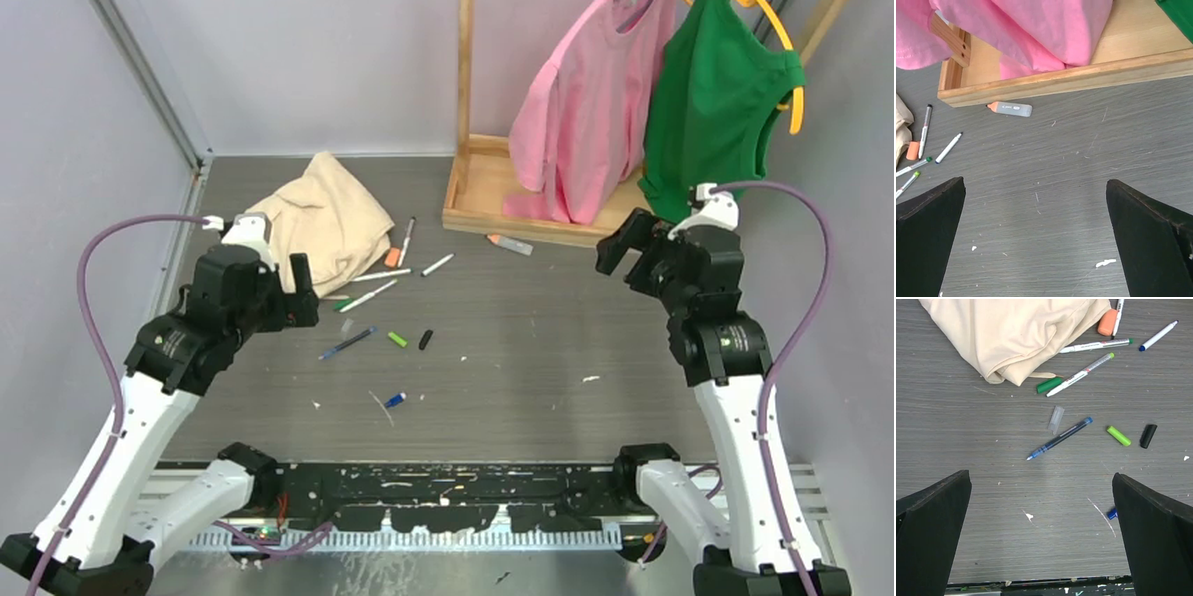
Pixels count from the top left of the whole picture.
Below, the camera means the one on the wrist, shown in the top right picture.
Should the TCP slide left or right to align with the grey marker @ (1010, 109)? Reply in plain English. For the grey marker @ (1010, 109), it's left.
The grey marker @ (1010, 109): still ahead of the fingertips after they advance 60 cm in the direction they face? no
